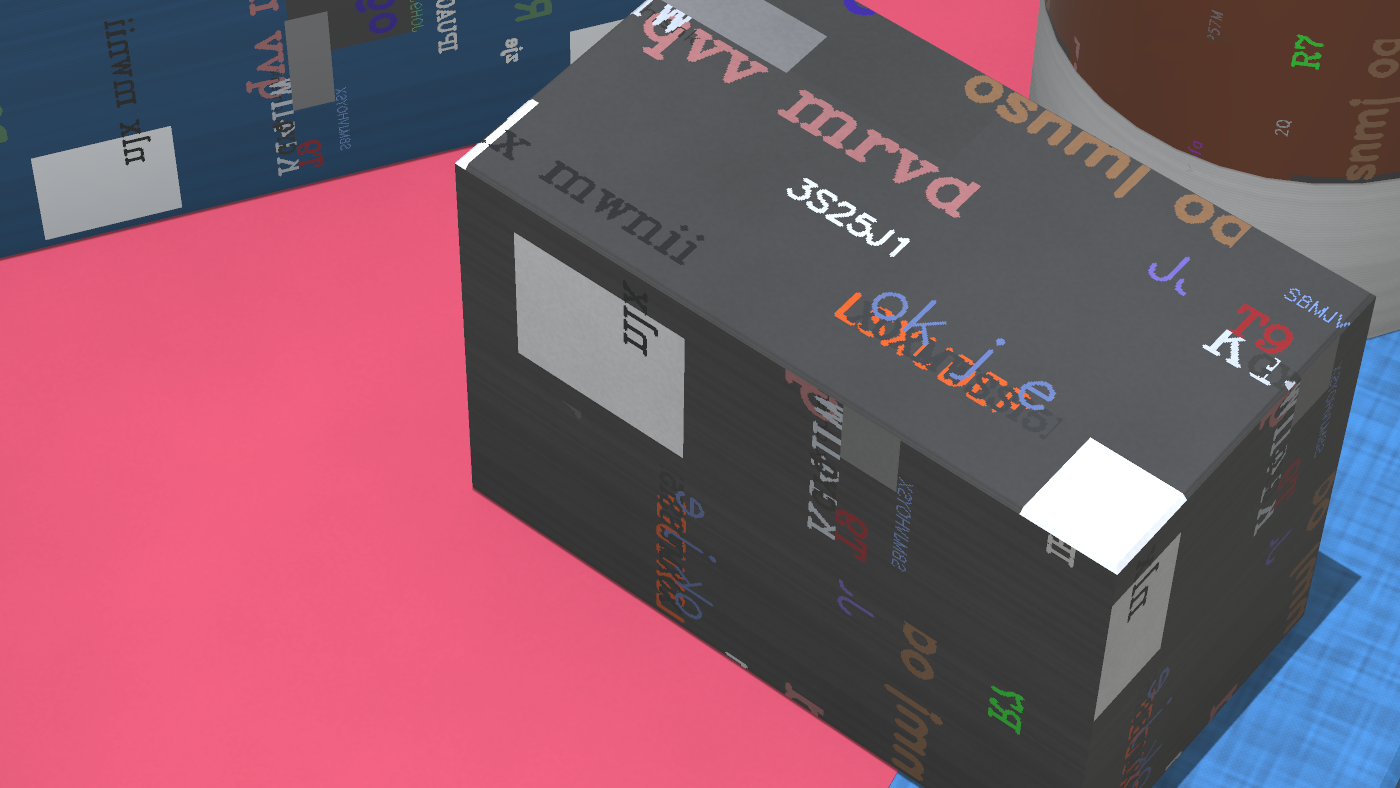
Prompt: distance from the surface at (1326, 494) to the box near (901, 388)? [centimeters]
Response: 8.3 centimetres

Prompt: distance from the surface at (145, 17) to the surface at (978, 624)? [centimeters]
Response: 17.7 centimetres

Prompt: distance from the surface at (1171, 164) to the surface at (754, 374)? [centimeters]
Response: 10.9 centimetres

Prompt: distance from the surface at (206, 403) to the surface at (779, 259)? [centimeters]
Response: 12.7 centimetres

Prompt: Is the surface at (145, 17) in excess of 100 centimetres from the lens?
Response: no

Prompt: depth of the box near (901, 388)
[centimeters]
Response: 53.1 centimetres

Prompt: Can you tell how far the surface at (206, 403) is from the camera? [centimeters]
Response: 62.9 centimetres

Prompt: Estimate the camera's range to the surface at (754, 374). [centimeters]
Response: 54.0 centimetres

